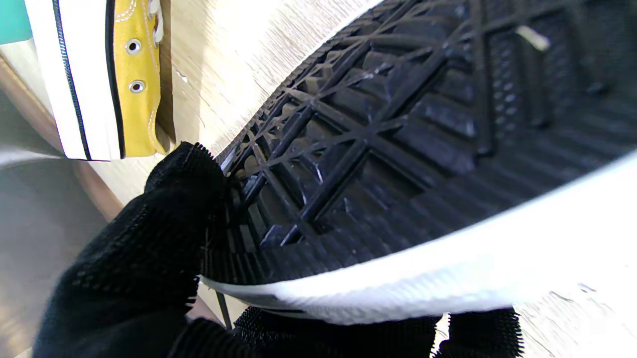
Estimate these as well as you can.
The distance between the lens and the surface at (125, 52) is fourteen centimetres.
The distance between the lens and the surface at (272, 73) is thirteen centimetres.
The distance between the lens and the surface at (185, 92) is seventeen centimetres.
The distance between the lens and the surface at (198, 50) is fifteen centimetres.
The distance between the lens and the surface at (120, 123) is seventeen centimetres.
